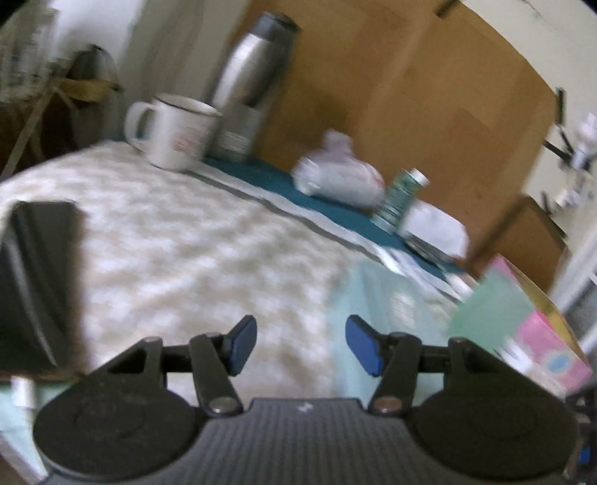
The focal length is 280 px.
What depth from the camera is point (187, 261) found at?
20.7 cm

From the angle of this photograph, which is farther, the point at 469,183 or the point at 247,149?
the point at 469,183

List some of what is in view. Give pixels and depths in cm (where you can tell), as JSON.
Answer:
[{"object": "green can", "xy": [399, 202], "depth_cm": 47.8}, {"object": "white plastic bag", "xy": [340, 175], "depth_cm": 44.7}, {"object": "white mug", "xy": [175, 131], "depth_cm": 27.6}, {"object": "wooden panel", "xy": [410, 93], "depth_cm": 46.4}, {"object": "steel flask", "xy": [250, 82], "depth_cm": 34.2}, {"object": "pink-and-green box", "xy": [522, 325]}]

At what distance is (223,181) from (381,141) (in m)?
0.35

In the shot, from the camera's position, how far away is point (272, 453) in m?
0.04

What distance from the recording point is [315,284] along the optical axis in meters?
0.26

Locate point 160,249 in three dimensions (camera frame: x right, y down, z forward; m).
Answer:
(-0.117, -0.005, 0.202)

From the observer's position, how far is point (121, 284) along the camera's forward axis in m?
0.16

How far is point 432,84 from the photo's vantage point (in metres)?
0.45

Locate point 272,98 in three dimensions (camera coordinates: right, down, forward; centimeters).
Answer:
(-5.1, -24.3, 38.1)

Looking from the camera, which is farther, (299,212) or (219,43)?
(219,43)

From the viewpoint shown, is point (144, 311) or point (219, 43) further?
point (219, 43)

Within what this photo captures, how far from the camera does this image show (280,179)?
0.45 meters

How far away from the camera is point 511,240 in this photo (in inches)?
23.13

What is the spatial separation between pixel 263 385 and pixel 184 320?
66mm

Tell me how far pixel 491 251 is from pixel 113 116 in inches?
36.19

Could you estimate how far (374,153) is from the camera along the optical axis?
0.54m

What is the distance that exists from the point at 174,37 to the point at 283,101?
0.29 meters
